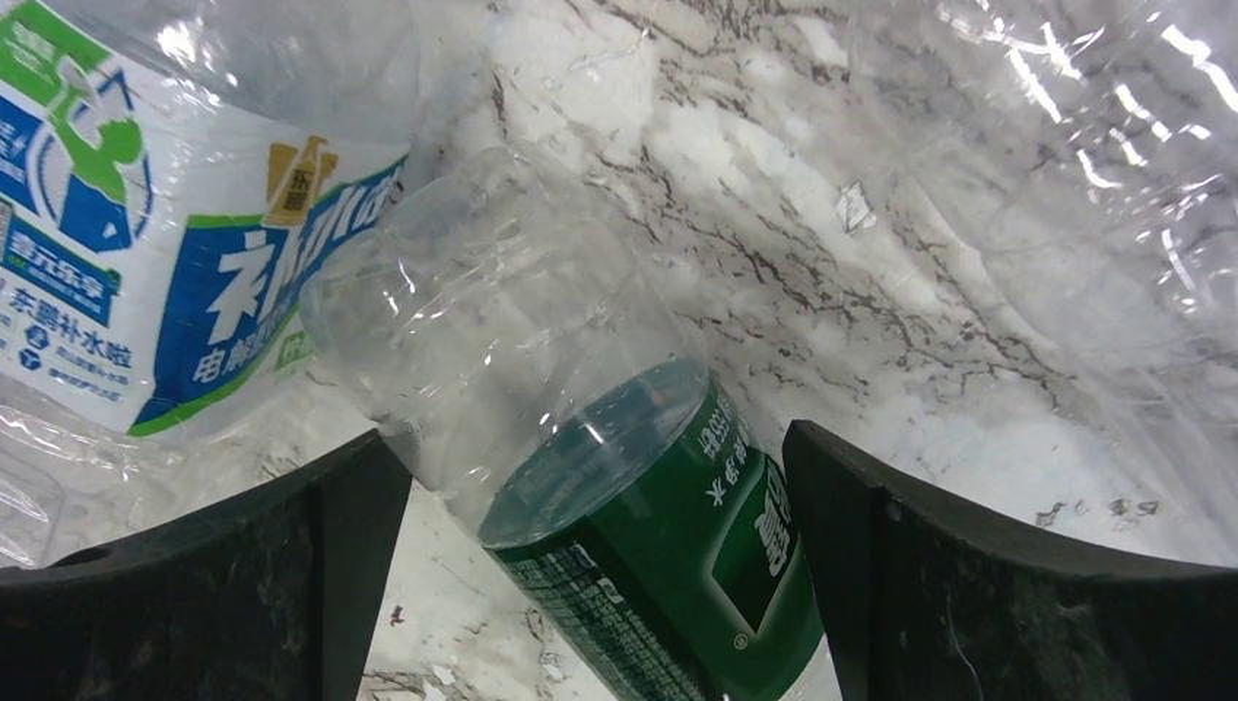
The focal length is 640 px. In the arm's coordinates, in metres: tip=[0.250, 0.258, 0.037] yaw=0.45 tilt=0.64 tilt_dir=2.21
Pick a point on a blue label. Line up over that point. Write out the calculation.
Blue label: pixel (247, 263)
Where the gripper would land: (594, 432)
Gap right in the image ≈ -0.059 m
Gap up in the image ≈ 0.043 m
Image right, in the arm's axes = (cos(yaw), sin(yaw)) = (cos(0.45), sin(0.45)) = (0.900, 0.435)
Image up, in the arm's axes = (-sin(yaw), cos(yaw)) = (-0.435, 0.900)
Move = gap right × image right + gap up × image up = -0.059 × (0.900, 0.435) + 0.043 × (-0.435, 0.900) = (-0.072, 0.013) m
Goal = tip + move = (0.250, 0.258) + (-0.072, 0.013) = (0.178, 0.271) m
Distance to move = √((-0.072)² + 0.013²) = 0.073 m
Lined up before the move (within 0.02 m)? 0.073 ≥ 0.02, so no
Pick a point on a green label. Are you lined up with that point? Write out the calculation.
Green label: pixel (667, 583)
Where the gripper would land: (594, 432)
Gap right in the image ≈ 0.019 m
Gap up in the image ≈ -0.015 m
Image right, in the arm's axes = (cos(yaw), sin(yaw)) = (cos(0.45), sin(0.45)) = (0.900, 0.435)
Image up, in the arm's axes = (-sin(yaw), cos(yaw)) = (-0.435, 0.900)
Move = gap right × image right + gap up × image up = 0.019 × (0.900, 0.435) + (-0.015) × (-0.435, 0.900) = (0.024, -0.005) m
Goal = tip + move = (0.250, 0.258) + (0.024, -0.005) = (0.274, 0.253) m
Distance to move = √(0.024² + (-0.005)²) = 0.025 m
Lined up (within 0.02 m)? 0.025 ≥ 0.02, so no
